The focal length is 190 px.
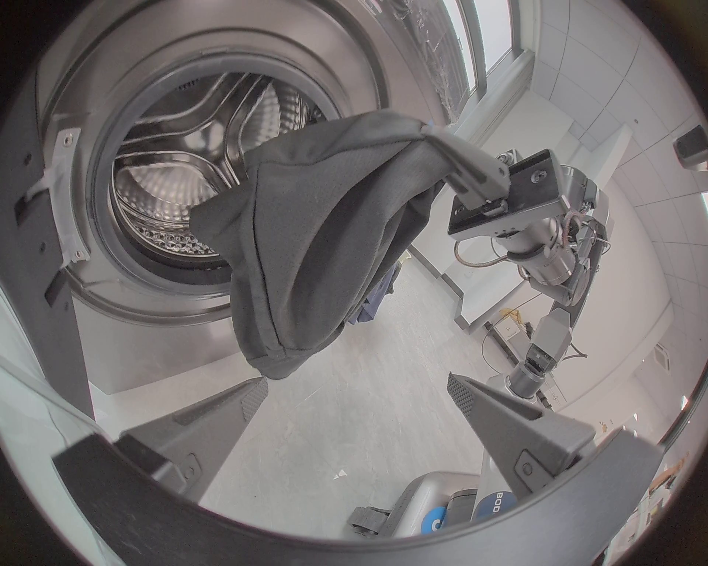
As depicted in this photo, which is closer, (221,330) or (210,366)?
(221,330)

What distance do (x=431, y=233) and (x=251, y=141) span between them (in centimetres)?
227.0

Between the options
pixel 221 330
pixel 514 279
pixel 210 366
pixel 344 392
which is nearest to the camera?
pixel 221 330

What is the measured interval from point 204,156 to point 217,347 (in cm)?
43.5

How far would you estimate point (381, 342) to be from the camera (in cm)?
90.1

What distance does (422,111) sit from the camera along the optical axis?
22.7 cm

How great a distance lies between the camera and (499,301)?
58.91 inches

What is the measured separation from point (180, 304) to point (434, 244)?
2.46 metres

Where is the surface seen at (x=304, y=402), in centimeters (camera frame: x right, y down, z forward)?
(-14.7, 35.7, 50.1)

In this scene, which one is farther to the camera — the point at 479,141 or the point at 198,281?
the point at 479,141

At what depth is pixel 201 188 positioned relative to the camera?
0.35m

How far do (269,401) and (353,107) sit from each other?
0.64m

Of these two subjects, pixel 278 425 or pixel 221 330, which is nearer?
pixel 221 330

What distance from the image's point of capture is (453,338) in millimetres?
1423

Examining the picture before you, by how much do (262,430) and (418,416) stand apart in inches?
24.52

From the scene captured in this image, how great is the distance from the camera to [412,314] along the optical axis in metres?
1.30

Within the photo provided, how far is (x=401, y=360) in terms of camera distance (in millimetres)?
883

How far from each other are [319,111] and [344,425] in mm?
722

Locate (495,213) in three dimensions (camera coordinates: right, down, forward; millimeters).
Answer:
(117, -57, 130)

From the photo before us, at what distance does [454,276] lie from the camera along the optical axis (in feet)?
7.72

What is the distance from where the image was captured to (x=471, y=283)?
7.396ft

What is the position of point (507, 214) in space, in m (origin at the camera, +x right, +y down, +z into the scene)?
(0.124, -0.055, 0.123)

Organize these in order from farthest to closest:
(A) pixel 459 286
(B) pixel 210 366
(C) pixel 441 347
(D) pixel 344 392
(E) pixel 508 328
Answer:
(A) pixel 459 286 → (E) pixel 508 328 → (C) pixel 441 347 → (D) pixel 344 392 → (B) pixel 210 366
